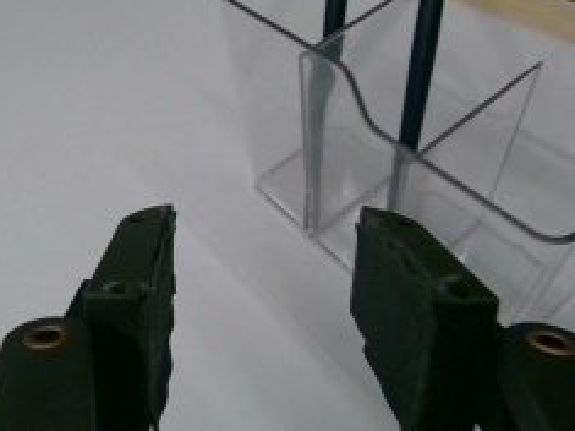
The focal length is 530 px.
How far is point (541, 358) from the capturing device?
0.226 ft

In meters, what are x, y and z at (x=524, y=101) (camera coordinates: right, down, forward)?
(0.075, -0.037, 0.182)

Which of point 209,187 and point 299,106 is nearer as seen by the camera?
point 299,106

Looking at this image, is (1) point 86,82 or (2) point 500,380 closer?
(2) point 500,380

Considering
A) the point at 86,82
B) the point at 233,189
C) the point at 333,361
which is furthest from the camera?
the point at 86,82

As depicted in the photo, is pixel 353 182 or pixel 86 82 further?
pixel 86 82

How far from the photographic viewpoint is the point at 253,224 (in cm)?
23.9

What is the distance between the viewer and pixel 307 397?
19.2 centimetres

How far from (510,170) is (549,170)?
0.059 feet

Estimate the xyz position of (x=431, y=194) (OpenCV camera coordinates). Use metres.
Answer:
(0.037, -0.006, 0.147)

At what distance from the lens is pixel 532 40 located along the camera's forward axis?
0.566 ft

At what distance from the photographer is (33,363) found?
0.197ft

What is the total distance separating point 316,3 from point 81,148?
0.148 metres

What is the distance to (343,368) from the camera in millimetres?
198

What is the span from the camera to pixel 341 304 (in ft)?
0.701

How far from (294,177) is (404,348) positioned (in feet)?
0.436

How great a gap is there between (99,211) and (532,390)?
0.222m

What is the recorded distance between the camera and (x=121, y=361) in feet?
0.231

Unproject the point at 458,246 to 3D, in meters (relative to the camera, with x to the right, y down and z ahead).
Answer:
(0.046, 0.008, 0.152)

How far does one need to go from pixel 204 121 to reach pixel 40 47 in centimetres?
15.0

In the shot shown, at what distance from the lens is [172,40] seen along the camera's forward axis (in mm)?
329

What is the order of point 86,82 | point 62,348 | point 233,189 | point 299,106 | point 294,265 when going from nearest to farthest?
point 62,348
point 299,106
point 294,265
point 233,189
point 86,82

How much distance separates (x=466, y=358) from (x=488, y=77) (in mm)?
146
